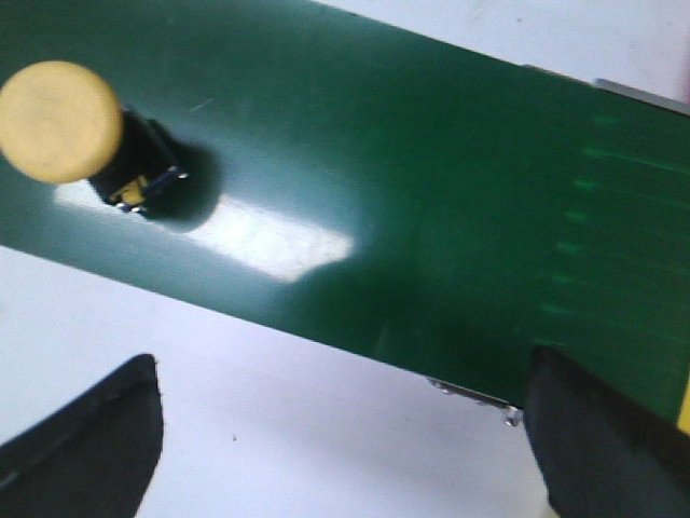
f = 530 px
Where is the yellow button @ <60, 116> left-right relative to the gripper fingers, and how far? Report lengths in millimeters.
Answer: Left: 89 millimeters.
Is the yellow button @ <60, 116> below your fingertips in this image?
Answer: No.
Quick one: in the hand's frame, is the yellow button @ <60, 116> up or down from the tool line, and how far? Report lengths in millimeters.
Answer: Up: 51 millimeters.
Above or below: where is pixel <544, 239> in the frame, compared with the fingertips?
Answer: Above.
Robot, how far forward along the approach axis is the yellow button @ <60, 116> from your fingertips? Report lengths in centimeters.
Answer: 6.9 centimeters.
